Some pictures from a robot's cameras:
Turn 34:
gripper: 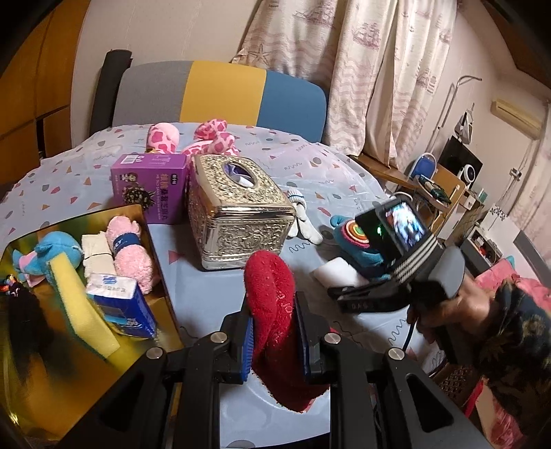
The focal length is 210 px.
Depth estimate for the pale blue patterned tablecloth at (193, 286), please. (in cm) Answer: 24.8 cm
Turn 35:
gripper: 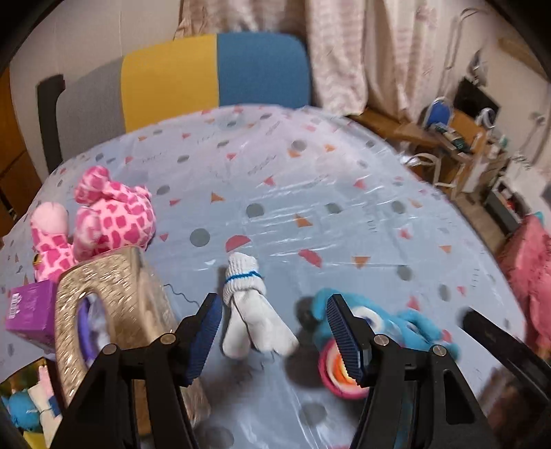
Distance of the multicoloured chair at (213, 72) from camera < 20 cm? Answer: No
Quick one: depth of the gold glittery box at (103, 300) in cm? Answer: 12.5 cm
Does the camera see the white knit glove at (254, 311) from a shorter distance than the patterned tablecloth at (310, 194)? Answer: Yes
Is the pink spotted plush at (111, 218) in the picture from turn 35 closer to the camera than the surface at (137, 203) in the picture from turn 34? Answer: Yes
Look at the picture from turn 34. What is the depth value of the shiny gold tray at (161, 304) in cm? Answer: 21.5 cm
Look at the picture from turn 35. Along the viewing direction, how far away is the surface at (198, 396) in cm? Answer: 14.4 cm
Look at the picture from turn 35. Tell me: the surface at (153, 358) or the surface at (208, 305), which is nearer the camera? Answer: The surface at (153, 358)
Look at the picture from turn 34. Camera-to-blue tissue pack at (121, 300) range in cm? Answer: 13.5 cm
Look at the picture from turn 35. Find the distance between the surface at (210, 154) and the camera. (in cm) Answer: 44.6 cm
